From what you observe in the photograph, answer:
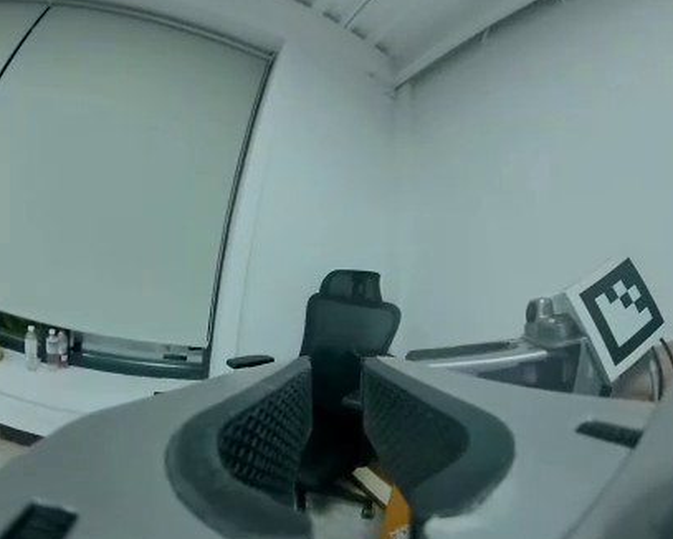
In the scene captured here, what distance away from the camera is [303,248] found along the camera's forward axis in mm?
1326

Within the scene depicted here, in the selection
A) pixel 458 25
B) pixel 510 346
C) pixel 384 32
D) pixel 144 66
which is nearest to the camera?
pixel 510 346

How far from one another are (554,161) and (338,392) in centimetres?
144.4

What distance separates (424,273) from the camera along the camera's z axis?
57.11 inches

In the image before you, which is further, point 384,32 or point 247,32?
point 384,32

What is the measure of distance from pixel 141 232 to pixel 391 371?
1376 mm

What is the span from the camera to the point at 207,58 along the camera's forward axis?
1.125m

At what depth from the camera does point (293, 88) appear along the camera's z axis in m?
1.272

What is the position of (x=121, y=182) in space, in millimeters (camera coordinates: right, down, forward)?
(-1076, -407, 964)

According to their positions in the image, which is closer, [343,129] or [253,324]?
[253,324]

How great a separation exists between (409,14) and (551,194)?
4.938 ft

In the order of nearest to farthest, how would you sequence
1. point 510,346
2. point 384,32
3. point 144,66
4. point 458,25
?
point 510,346, point 144,66, point 458,25, point 384,32

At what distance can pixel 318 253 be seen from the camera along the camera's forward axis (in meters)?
1.370

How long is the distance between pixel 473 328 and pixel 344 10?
217.7cm

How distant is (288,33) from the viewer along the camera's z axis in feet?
3.913

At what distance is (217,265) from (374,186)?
1.082 m

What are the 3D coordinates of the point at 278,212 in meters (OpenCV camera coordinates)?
(-0.301, -0.294, 1.252)

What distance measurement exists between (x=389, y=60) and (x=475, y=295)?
73.80 inches

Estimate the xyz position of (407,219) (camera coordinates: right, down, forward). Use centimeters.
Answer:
(46.7, -32.5, 158.2)

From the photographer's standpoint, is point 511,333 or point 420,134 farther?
point 420,134

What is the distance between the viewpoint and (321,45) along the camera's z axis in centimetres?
132.4

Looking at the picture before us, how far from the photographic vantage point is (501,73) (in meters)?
1.049

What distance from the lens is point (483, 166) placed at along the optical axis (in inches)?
46.32
